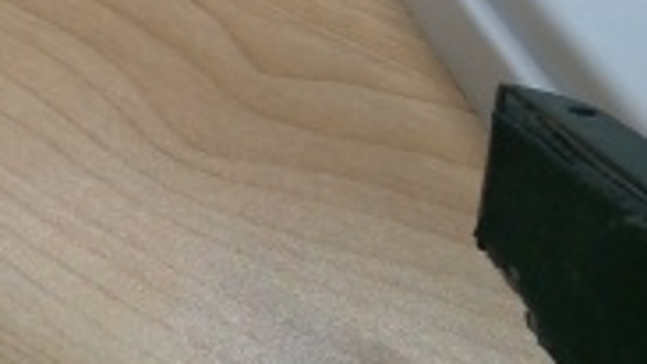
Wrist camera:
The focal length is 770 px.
Where along the depth axis is the spot at pixel column 15, row 111, counting from the camera? Give it in millimetres. A rough figure will do. 155 millimeters.
Give the depth of the spot at pixel column 563, row 26 relative to the camera. Give it in millimetres. A rough figure will do. 147 millimeters.
How far back from the lens is the spot at pixel column 153, row 146? Give it in millimetres. A rough figure will do. 155 millimeters.
